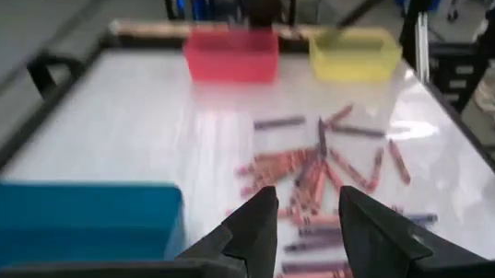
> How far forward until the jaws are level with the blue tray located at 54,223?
199 millimeters
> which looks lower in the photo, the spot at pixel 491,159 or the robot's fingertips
the robot's fingertips
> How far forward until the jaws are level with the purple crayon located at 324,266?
176 millimeters
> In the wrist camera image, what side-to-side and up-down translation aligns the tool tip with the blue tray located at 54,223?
left: 275 millimeters, then down: 143 millimeters
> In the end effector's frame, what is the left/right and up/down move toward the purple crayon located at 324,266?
right: 39 millimeters, then down: 184 millimeters
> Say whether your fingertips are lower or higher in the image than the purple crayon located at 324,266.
higher
